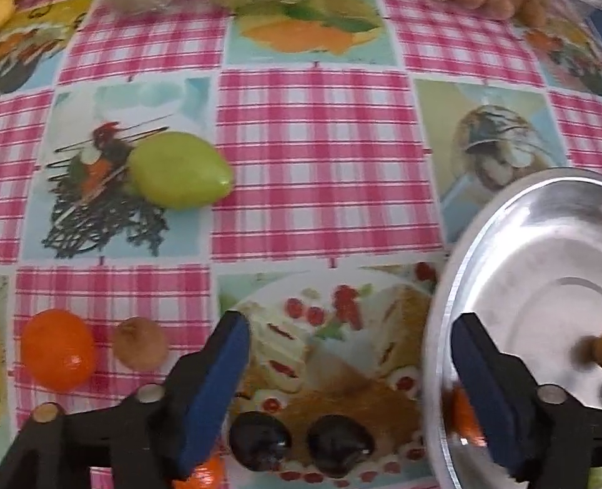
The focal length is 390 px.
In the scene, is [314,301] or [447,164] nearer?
[314,301]

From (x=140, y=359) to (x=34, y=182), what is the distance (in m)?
0.137

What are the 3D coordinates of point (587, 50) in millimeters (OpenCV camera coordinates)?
(293, -198, 276)

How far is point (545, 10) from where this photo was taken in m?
0.258

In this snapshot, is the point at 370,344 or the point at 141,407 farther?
the point at 370,344

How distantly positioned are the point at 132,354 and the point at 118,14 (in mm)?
257

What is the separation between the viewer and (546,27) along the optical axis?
10.97 inches

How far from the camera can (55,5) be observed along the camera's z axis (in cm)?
25.0

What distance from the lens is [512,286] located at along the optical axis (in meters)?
0.195

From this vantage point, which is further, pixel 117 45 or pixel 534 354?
pixel 117 45

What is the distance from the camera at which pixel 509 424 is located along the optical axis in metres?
0.068

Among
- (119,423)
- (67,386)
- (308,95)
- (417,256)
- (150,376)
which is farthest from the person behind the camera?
(308,95)

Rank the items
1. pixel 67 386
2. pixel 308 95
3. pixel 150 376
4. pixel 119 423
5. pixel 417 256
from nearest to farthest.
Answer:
pixel 119 423 < pixel 67 386 < pixel 150 376 < pixel 417 256 < pixel 308 95

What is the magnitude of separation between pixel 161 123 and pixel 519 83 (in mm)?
260

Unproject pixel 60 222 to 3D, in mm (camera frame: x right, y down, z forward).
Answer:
(-141, -10, 193)

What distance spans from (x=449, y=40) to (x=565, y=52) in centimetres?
14.1

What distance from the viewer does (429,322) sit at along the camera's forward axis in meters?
0.157

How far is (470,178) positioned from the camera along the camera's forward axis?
0.710 feet

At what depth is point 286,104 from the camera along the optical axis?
8.75 inches

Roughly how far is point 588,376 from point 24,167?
38.5 centimetres

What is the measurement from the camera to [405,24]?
0.253 meters

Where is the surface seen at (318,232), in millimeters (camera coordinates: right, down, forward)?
(9, -6, 201)

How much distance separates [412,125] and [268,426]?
7.42 inches
